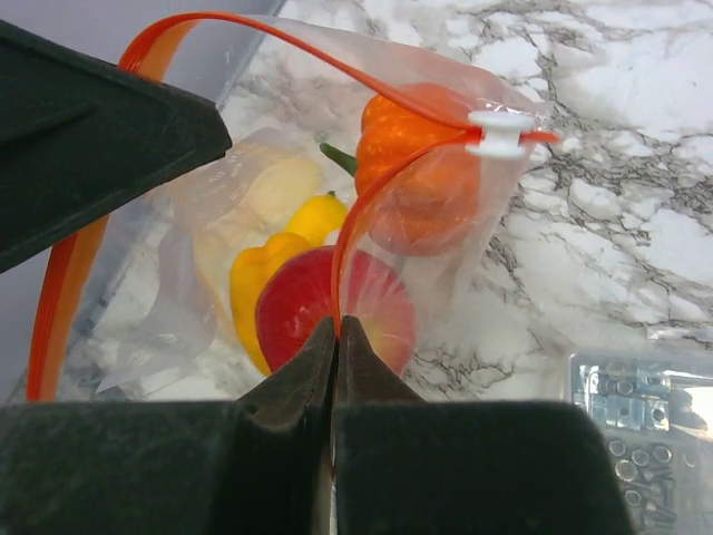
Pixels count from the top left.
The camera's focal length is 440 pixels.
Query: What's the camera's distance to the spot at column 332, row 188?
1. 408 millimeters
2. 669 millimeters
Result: 1
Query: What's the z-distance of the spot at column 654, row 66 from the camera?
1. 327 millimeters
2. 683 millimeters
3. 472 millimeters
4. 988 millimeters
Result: 1
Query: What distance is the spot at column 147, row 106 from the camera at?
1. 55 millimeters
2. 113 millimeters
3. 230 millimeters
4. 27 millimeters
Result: 2
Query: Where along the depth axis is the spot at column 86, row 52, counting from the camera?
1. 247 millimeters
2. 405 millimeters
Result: 2
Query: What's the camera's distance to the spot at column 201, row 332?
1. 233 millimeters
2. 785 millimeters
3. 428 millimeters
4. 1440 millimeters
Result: 3
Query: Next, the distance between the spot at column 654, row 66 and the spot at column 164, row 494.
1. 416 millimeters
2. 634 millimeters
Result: 1
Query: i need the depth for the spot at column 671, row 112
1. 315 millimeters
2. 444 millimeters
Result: 1
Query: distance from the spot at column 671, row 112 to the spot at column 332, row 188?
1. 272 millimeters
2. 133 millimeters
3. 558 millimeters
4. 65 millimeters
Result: 1
